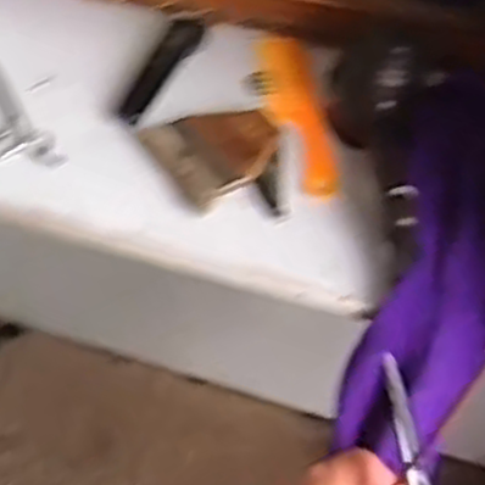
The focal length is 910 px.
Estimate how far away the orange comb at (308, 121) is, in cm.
94.9
